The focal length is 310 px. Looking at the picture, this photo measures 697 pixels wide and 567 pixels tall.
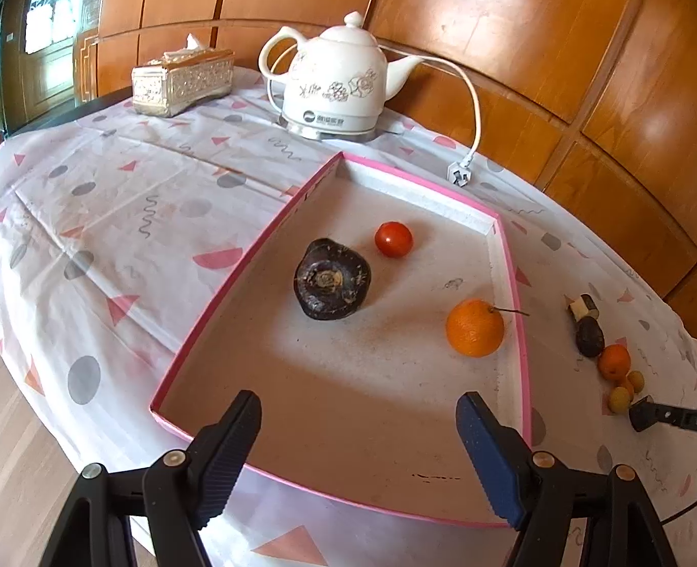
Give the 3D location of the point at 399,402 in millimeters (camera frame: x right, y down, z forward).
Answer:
(29, 68, 167)

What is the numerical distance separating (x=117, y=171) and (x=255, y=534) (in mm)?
375

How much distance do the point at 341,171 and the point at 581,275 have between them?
341mm

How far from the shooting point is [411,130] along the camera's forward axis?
0.466 meters

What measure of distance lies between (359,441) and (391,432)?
0.061 ft

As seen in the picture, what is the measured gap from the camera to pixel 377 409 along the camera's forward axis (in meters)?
0.161

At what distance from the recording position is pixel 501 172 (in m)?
0.442

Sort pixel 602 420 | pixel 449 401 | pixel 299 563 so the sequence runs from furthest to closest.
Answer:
pixel 602 420 → pixel 449 401 → pixel 299 563

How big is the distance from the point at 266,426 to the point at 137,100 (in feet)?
1.897

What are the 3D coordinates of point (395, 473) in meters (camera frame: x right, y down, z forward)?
(0.024, 0.097, 0.138)

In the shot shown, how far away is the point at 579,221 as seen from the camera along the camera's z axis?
1.392ft

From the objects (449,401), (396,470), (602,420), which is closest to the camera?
(396,470)

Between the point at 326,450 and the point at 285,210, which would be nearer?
the point at 326,450

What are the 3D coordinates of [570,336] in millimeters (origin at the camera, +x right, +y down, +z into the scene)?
(228, 50, 258)

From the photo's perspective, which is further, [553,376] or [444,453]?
[553,376]

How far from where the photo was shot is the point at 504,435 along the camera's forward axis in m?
0.077

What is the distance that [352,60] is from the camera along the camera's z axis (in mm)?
331

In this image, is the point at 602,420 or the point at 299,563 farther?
the point at 602,420

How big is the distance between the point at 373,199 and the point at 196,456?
282 millimetres

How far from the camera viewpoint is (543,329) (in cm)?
25.0

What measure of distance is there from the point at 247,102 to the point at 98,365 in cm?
49.1

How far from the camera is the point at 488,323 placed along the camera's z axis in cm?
18.3

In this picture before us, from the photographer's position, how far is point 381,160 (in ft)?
1.175
